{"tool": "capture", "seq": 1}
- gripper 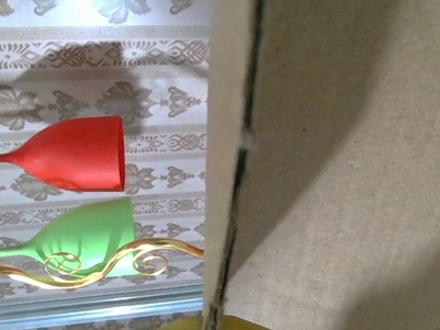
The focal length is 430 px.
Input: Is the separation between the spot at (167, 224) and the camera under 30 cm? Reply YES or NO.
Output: NO
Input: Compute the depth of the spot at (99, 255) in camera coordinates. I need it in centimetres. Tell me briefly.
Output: 41.4 cm from the camera.
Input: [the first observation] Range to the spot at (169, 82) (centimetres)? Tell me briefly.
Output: It's about 51.4 cm away.
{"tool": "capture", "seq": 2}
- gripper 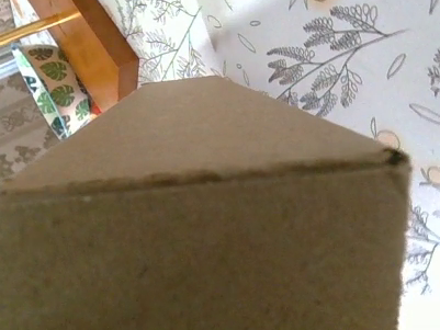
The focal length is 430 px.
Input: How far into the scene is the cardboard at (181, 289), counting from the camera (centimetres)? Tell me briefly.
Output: Maybe 4.8 cm.
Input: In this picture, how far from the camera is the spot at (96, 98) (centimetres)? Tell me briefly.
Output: 41.5 cm from the camera.
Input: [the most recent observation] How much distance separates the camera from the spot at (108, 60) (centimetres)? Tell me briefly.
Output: 32.4 cm from the camera.
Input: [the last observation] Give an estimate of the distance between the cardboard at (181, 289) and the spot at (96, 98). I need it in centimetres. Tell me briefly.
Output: About 39.3 cm apart.
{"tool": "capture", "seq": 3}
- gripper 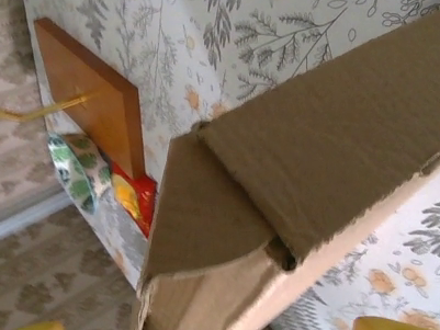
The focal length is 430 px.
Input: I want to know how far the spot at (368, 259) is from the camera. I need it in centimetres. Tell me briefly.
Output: Close to 27.8 cm.
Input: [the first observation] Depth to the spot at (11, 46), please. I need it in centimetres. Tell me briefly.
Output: That's 44.4 cm.
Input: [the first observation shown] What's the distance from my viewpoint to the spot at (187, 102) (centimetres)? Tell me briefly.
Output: That's 54.0 cm.
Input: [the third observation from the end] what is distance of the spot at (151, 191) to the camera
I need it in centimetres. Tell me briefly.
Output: Somewhere near 65.5 cm.
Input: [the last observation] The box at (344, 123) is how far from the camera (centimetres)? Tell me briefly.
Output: Roughly 11.7 cm.
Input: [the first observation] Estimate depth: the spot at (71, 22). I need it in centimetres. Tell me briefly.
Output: The depth is 43.7 cm.
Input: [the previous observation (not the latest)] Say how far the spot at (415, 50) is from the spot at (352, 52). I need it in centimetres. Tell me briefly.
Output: My estimate is 2.4 cm.
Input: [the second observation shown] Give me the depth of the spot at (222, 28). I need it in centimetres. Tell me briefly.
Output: Somewhere near 21.1 cm.
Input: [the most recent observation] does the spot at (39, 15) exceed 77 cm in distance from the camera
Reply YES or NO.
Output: NO
